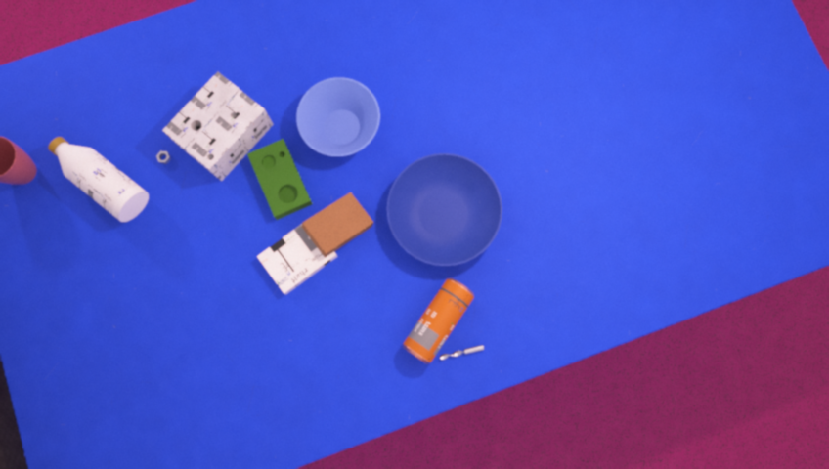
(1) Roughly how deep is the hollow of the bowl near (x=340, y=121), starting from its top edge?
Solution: 5.0 centimetres.
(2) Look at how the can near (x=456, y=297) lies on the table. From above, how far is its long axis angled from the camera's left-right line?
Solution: 56 deg.
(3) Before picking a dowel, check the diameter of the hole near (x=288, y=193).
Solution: 3.3 centimetres.
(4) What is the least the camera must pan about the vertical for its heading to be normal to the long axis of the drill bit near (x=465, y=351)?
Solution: 13 deg.
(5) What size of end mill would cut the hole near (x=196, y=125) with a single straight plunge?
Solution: 1.8 centimetres.
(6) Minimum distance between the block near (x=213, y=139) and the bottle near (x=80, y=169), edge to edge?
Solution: 9.3 centimetres.
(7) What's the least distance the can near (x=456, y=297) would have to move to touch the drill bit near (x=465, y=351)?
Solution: 1.3 centimetres.
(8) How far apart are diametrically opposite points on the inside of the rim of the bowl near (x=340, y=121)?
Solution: 13.2 centimetres.
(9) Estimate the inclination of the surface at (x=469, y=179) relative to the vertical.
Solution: 49 deg.
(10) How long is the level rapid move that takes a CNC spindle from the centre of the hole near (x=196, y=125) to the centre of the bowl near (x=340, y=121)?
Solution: 23.0 centimetres.
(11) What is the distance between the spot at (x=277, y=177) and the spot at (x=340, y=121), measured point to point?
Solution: 14.8 centimetres.
